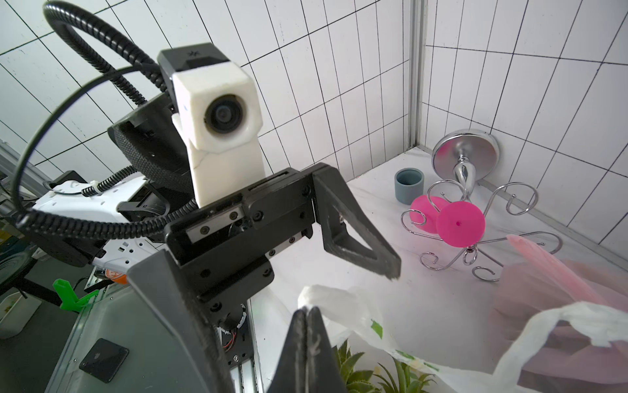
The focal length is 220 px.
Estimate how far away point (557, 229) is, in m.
0.49
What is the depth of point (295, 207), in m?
0.16
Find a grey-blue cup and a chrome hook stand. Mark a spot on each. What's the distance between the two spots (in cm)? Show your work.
Grey-blue cup: at (409, 185), depth ≈ 60.0 cm
Chrome hook stand: at (458, 171), depth ≈ 56.4 cm
Offset across the image ≈ 11.4 cm
Depth offset = 60.0 − 56.4 = 3.6 cm
Total distance = √(offset across the image² + depth offset²) = √(11.4² + 3.6²) = 12.0 cm
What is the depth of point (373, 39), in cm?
61.4
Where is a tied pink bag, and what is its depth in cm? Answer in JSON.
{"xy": [560, 282], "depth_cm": 26.3}
